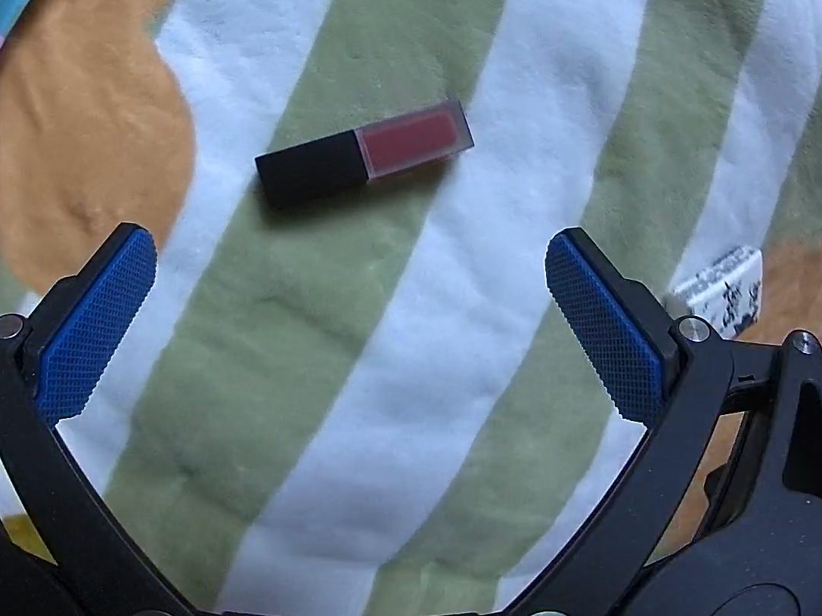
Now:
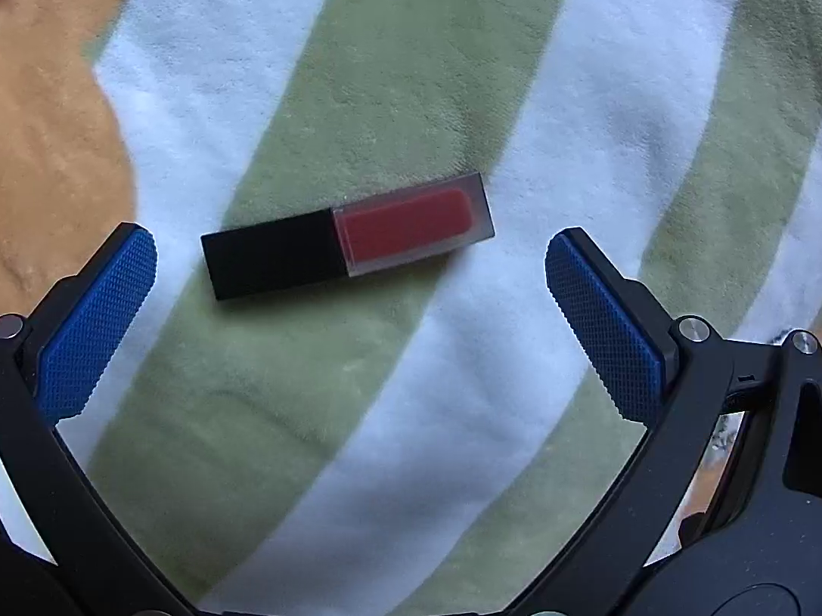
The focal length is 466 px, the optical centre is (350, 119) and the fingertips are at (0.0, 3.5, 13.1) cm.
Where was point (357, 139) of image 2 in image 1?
[367, 85]
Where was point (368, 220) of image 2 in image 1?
[381, 136]
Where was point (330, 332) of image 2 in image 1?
[354, 237]
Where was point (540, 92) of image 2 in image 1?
[500, 46]
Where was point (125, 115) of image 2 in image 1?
[183, 75]
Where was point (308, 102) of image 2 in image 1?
[328, 59]
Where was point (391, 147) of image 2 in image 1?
[392, 89]
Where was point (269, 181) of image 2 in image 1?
[301, 120]
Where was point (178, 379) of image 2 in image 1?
[229, 291]
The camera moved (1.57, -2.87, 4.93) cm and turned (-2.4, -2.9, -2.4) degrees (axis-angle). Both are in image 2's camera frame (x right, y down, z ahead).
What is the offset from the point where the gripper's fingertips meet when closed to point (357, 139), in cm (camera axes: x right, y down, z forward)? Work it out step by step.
Match in image 1: (367, 85)
Lens distortion: small
With the camera's turn undone = (367, 85) rotated by (2.4, 2.9, 2.4) degrees = (393, 66)
Disparity in y = 66 - 139 = -73 px
Pixels from centre = 66 - 119 = -53 px
Depth = (focal length * move down - pixels from centre * move ahead) / disparity = (466 * (-2.87) - (-53) * 4.93) / (-73) = (-1337.42 - (-261.29)) / (-73) = -1076.13 / (-73) = 14.7 cm
Right of the camera = (x - centre x) * depth / focal length = (357 - 350) * 14.7 / 466 = 0.2 cm
Down from the camera = (y - centre y) * depth / focal length = (139 - 119) * 14.7 / 466 = 0.6 cm
From the fingertips = (right, down, depth) - fingertips = (0.2, 0.6, 14.7) - (0.0, 3.5, 13.1) = (0.2, -2.9, 1.6) cm
If I closed now, would that point be between the fingertips? no
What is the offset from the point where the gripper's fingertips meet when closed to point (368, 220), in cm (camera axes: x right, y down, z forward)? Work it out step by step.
Match in image 1: (381, 136)
Lens distortion: small
With the camera's turn undone = (381, 136) rotated by (2.4, 2.9, 2.4) degrees = (404, 118)
Disparity in y = 118 - 220 = -102 px
Pixels from centre = 118 - 119 = -1 px
Depth = (focal length * move down - pixels from centre * move ahead) / disparity = (466 * (-2.87) - (-1) * 4.93) / (-102) = (-1337.42 - (-4.93)) / (-102) = -1332.49 / (-102) = 13.1 cm
Right of the camera = (x - centre x) * depth / focal length = (368 - 350) * 13.1 / 466 = 0.5 cm
Down from the camera = (y - centre y) * depth / focal length = (220 - 119) * 13.1 / 466 = 2.8 cm
From the fingertips = (right, down, depth) - fingertips = (0.5, 2.8, 13.1) - (0.0, 3.5, 13.1) = (0.5, -0.7, 0.0) cm
If I closed now, would that point be between the fingertips? yes
